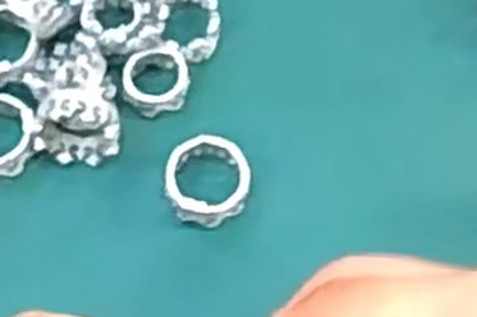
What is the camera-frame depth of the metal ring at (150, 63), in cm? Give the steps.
Edge pixels: (155, 45), (155, 116)
Actual size across the view: about 2.4 cm
Apparent size = 116 - 45 = 71 px
Focal length: about 1000 px
Depth = focal length * actual size / apparent size = 1000 * 2.4 / 71 = 33.8 cm
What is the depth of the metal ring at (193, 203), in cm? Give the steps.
Edge pixels: (207, 135), (207, 228)
Actual size across the view: about 3.1 cm
Apparent size = 228 - 135 = 93 px
Depth = focal length * actual size / apparent size = 1000 * 3.1 / 93 = 33.3 cm
